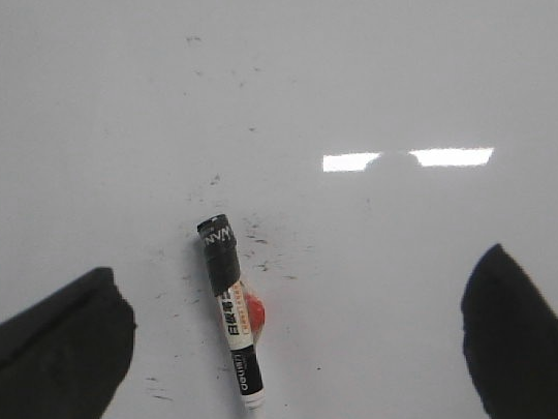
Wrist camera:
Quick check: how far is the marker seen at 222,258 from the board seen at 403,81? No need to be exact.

165 millimetres

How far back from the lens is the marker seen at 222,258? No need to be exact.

311 millimetres

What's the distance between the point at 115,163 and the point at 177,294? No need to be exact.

95 millimetres

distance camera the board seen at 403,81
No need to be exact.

333 millimetres

